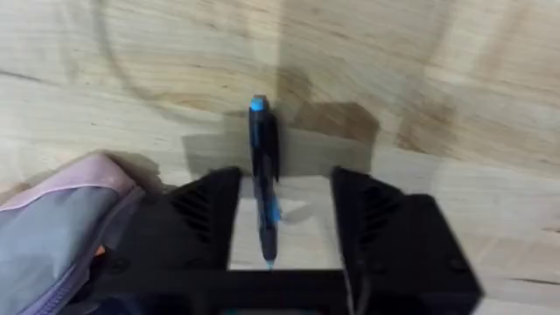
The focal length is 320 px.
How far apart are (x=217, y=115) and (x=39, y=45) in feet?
0.30

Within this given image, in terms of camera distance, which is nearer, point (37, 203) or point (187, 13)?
point (187, 13)

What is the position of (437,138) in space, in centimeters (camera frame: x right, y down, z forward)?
(9.1, -0.8, 19.0)

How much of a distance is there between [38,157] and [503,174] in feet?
0.97

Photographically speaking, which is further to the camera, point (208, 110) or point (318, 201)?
point (318, 201)

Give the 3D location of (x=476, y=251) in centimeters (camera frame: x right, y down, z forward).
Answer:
(15.1, 7.7, 25.0)

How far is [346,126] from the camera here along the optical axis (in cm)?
18.5

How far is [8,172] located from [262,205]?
167mm

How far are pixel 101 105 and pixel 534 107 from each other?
24.0 centimetres

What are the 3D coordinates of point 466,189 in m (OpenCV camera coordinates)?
(0.121, 0.024, 0.213)

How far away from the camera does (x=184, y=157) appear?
0.20 m

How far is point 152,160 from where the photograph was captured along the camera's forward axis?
0.20 meters

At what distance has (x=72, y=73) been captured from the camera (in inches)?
6.63

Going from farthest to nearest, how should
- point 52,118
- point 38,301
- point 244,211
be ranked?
1. point 244,211
2. point 52,118
3. point 38,301

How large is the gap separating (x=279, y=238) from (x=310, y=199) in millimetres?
47

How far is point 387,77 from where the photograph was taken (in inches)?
6.60

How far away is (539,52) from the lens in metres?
0.16

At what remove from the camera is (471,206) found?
222 mm

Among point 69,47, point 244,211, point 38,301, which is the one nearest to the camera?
point 38,301

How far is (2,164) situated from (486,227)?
1.093 ft

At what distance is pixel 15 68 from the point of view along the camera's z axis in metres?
0.17

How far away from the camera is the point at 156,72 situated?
16.7 centimetres
